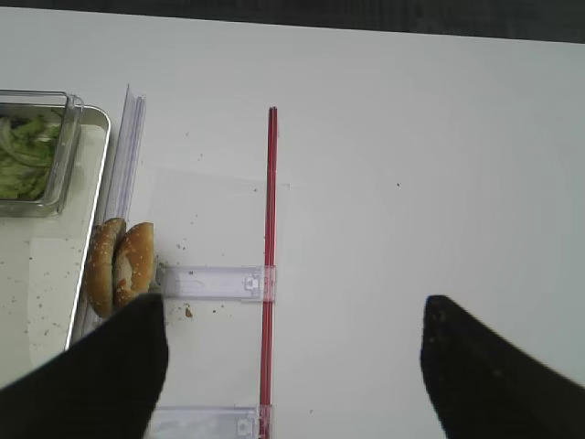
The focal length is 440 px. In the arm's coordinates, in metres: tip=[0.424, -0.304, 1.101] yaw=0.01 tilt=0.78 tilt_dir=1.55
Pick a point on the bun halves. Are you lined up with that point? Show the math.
Bun halves: at (119, 265)
Spot straight below the gripper: (281, 379)
Error right in the image ≈ -0.144 m
Error up in the image ≈ 0.089 m
Image right, in the arm's axes = (cos(yaw), sin(yaw)) = (cos(0.01), sin(0.01)) = (1.000, 0.010)
Image up, in the arm's axes = (-sin(yaw), cos(yaw)) = (-0.010, 1.000)
Move = error right * image right + error up * image up = -0.144 * (1.000, 0.010) + 0.089 * (-0.010, 1.000) = (-0.145, 0.088) m
Target = tip + move = (0.424, -0.304) + (-0.145, 0.088) = (0.279, -0.216) m
Distance to move = sqrt((-0.145)^2 + 0.088^2) = 0.170 m
Lined up (within 0.02 m)? 0.170 >= 0.02, so no
